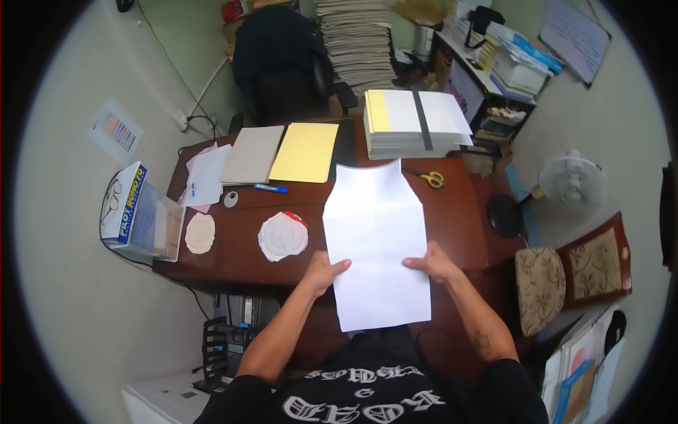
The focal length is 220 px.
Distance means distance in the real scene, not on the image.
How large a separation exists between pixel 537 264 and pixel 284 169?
133.6 centimetres

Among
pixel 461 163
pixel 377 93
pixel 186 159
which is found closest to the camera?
pixel 377 93

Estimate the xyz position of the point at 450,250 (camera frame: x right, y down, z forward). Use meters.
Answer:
(0.314, 0.104, 0.591)

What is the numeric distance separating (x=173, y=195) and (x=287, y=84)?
37.86 inches

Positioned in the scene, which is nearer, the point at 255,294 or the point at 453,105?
the point at 453,105

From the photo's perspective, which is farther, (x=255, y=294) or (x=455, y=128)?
(x=255, y=294)

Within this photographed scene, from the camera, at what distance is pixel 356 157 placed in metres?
0.768

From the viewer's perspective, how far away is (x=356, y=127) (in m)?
0.815

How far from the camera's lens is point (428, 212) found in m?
0.641

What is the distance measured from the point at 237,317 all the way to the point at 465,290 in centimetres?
103.4

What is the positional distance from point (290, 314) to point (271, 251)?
1.054ft

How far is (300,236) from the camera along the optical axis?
2.209 feet

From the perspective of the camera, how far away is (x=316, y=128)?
0.825m

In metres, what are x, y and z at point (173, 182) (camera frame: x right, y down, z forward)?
(-0.853, -0.165, 0.817)

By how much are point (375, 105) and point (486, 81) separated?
1.069m

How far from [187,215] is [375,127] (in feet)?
2.705

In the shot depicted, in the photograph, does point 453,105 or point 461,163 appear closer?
point 453,105

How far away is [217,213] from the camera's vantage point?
74.8cm

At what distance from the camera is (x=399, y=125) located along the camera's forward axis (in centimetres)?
60.8

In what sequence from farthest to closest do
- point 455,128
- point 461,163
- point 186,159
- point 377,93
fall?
point 186,159 > point 461,163 > point 377,93 > point 455,128

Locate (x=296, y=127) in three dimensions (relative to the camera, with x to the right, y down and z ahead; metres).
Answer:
(-0.207, -0.371, 0.846)

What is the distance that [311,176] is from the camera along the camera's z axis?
2.406 feet

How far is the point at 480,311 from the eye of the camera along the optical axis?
0.327m
